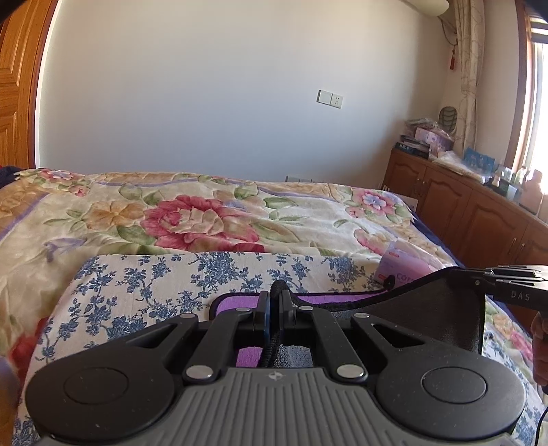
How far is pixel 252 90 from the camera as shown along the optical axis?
1.318 meters

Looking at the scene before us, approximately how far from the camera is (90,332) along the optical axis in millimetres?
219

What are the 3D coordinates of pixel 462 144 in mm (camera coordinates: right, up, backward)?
(1252, 630, -1295)

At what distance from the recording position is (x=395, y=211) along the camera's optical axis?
0.884 metres

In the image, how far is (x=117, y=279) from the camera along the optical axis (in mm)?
312

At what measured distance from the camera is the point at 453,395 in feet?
0.139

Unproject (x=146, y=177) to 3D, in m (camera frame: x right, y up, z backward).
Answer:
(-0.405, 0.189, -0.706)

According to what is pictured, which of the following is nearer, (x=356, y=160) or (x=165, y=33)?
(x=165, y=33)

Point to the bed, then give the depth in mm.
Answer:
(206, 220), 573 mm

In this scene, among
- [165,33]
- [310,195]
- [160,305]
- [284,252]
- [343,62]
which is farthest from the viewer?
[343,62]

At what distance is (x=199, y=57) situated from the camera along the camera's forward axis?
113.6 centimetres

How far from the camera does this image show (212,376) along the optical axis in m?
0.057

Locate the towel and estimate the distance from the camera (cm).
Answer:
[445,309], 19.9 cm

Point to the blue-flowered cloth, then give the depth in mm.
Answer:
(171, 274), 352 mm

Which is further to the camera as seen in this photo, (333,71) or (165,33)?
(333,71)

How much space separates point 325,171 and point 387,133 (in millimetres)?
575

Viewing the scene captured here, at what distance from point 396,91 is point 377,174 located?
0.663 m

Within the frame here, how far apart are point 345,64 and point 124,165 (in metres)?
1.544

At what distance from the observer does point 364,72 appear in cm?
137.9

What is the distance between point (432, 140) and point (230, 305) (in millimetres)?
1716
